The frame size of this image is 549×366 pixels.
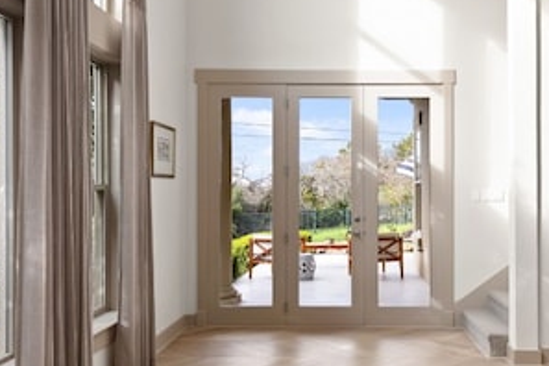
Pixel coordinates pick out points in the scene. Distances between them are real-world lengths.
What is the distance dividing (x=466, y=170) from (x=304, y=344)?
2.28 metres

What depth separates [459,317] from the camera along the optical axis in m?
6.39

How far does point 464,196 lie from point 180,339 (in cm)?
296

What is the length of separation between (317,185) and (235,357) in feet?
6.36

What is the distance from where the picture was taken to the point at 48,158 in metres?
3.34

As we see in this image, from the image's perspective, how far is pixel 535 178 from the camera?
4.93 metres

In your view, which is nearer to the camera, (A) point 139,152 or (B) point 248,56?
(A) point 139,152

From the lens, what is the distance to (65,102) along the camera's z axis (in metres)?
3.53

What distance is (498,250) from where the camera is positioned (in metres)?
6.43

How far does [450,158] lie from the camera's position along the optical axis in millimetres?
6472

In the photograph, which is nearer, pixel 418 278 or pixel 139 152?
pixel 139 152

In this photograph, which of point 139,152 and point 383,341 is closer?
point 139,152

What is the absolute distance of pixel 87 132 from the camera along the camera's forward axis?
3790 millimetres

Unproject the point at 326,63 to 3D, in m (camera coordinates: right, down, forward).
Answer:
(0.51, -1.16, 6.64)

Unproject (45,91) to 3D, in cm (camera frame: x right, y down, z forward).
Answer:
(-104, -42, 333)

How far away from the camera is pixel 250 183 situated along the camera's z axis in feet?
22.2

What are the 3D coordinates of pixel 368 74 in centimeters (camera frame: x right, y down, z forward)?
(92, -105, 657)

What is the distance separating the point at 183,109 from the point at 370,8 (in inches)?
80.5

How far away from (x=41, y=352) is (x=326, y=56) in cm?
421

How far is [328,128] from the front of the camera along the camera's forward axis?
21.9ft

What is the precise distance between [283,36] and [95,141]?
2516mm
